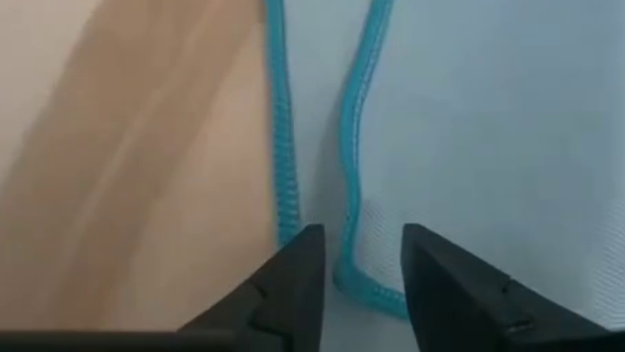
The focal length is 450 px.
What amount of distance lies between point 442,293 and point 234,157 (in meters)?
0.063

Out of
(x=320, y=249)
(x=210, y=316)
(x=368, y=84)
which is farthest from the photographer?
(x=368, y=84)

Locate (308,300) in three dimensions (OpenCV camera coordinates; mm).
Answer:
(-1, 25, 90)

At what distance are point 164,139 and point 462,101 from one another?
86 mm

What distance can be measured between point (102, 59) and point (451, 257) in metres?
0.098

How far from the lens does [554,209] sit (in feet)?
0.439

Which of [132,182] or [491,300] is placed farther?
[132,182]

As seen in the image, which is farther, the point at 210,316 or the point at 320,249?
the point at 320,249

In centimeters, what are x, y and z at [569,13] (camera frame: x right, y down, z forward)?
(8.4, -5.3, 14.2)

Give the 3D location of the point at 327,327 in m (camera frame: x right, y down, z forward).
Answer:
(0.004, 0.040, 0.117)

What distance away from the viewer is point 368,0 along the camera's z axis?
130 millimetres

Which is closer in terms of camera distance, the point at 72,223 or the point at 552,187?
the point at 72,223

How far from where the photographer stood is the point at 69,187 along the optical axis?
4.38 inches

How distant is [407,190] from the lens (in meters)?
0.126

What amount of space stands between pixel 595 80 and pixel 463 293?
0.105 metres

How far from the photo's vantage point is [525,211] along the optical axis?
13.2 cm

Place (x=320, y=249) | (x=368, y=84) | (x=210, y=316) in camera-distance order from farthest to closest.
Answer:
(x=368, y=84) → (x=320, y=249) → (x=210, y=316)

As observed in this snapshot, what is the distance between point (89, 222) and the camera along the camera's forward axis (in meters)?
0.111

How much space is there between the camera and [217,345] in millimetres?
37

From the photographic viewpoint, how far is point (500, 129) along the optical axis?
0.133 m

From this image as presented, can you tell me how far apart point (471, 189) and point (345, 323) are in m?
0.053

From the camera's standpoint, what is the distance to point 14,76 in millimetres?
111

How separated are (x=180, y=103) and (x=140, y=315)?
5.4 cm
